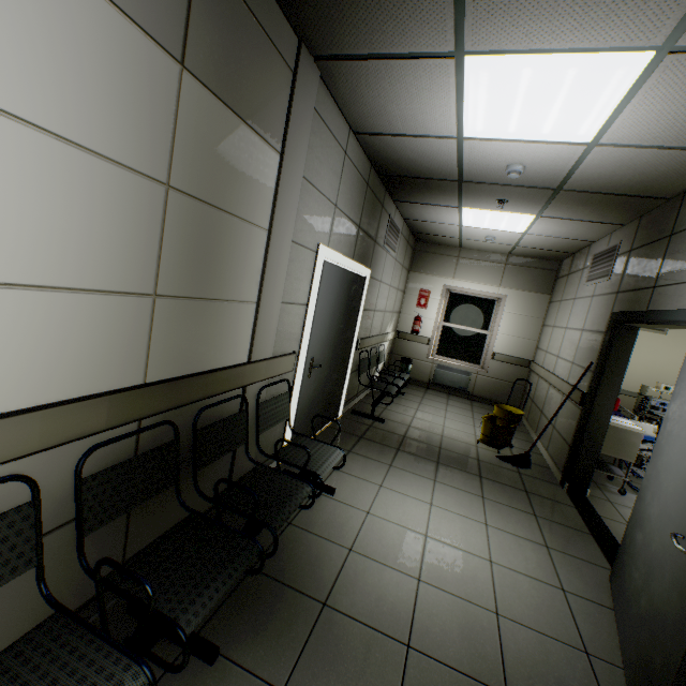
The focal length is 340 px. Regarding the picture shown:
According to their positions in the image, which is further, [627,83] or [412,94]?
[412,94]

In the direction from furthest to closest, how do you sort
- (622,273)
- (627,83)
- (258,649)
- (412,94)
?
1. (622,273)
2. (412,94)
3. (627,83)
4. (258,649)

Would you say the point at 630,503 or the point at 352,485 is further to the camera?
the point at 630,503

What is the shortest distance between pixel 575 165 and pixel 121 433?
157 inches

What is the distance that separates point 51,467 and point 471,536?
2.95m

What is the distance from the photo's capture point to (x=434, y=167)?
12.1ft

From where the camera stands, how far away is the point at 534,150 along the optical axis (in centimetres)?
293

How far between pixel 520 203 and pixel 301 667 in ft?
15.7

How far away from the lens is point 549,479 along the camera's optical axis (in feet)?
14.3

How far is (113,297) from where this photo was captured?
1.43 meters

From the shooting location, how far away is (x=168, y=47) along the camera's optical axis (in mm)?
1407

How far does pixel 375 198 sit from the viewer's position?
14.5 feet

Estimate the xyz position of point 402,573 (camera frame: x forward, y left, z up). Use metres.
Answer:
(2.35, -0.41, -1.58)

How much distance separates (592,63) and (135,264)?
2.61m

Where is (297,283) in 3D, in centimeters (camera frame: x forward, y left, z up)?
(294, 39, 51)

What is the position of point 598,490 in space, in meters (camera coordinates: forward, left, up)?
(4.34, -3.23, -1.86)

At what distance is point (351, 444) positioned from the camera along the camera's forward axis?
167 inches

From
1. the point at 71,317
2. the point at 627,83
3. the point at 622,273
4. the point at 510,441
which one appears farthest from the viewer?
the point at 510,441

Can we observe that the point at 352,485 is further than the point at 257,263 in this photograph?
Yes

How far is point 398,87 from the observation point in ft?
8.00

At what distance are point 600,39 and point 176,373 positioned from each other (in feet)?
9.16

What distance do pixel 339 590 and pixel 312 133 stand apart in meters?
3.17

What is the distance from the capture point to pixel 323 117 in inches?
106
